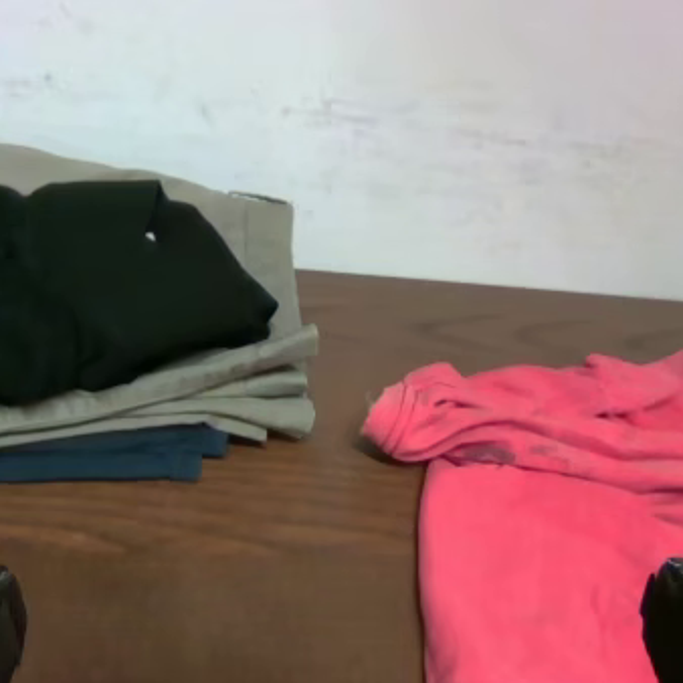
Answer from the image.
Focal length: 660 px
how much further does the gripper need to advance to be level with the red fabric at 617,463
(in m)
Roughly 0.268 m

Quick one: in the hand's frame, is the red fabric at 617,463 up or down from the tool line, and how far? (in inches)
Down: 6.4 in

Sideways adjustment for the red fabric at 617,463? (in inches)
Right: 6.9 in

